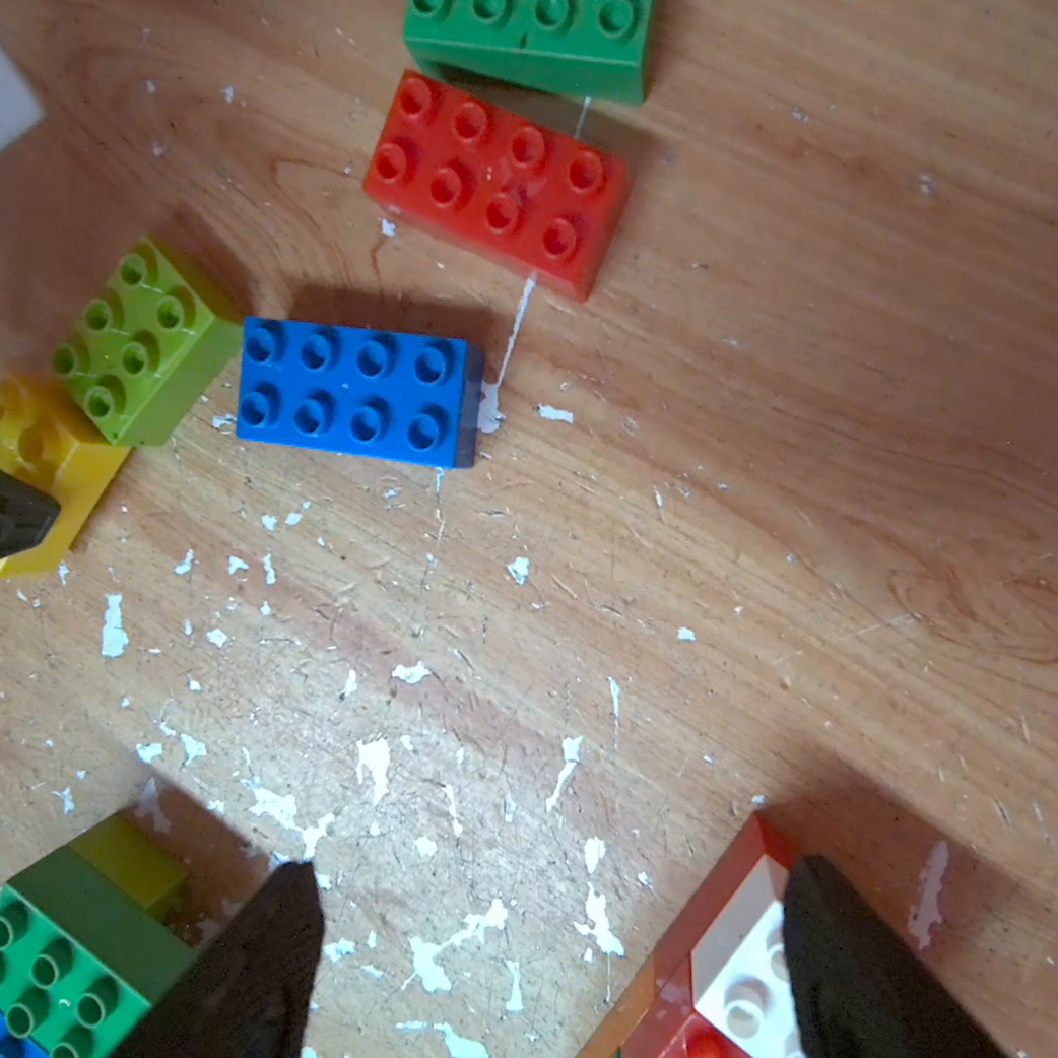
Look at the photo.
Knock the blue brick @ (x=335, y=389) into the yellow brick @ (x=38, y=440): which way does the yellow brick @ (x=38, y=440) go on camera, right or left?
A) left
B) right
Answer: A)
Taking max over x of the image's centre point and the blue brick @ (x=335, y=389), which would be picked, the centre or the object?
A) the centre
B) the object
Answer: A)
If the frame stays fixed, which way must the picture move to put the yellow brick @ (x=38, y=440) in the centre, left or right?
A) left
B) right
Answer: B)
